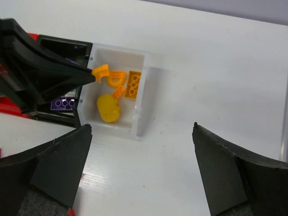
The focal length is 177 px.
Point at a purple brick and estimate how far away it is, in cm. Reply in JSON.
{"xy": [63, 103], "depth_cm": 40.2}
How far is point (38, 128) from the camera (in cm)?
41.9
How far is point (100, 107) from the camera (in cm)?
38.7
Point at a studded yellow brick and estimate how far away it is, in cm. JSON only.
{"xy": [133, 84], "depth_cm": 40.9}
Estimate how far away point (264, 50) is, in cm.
42.8
